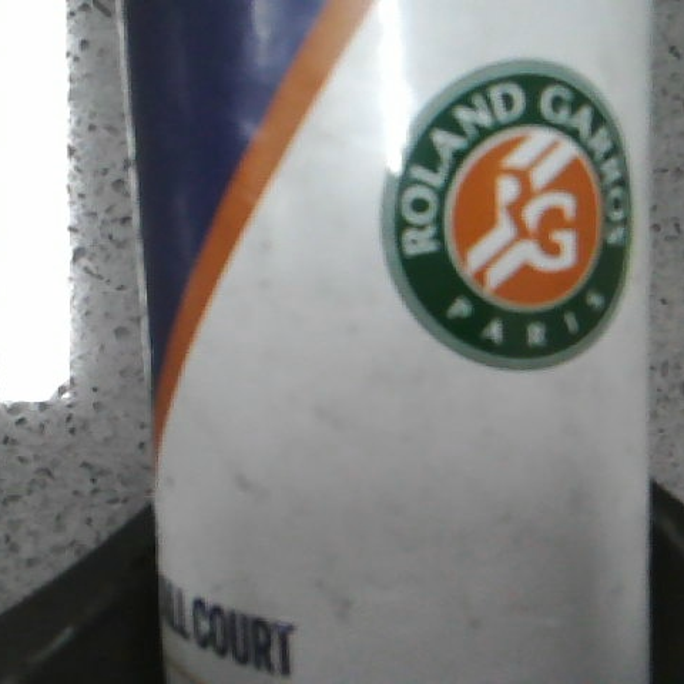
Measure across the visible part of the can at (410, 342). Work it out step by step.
Real size ≈ 6.6 cm
Endpoints: (151, 342), (646, 342)
Size in the image = 646 - 151 = 495 px
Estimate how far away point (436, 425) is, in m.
0.083
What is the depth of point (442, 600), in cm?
8.4
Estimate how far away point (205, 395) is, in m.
0.087
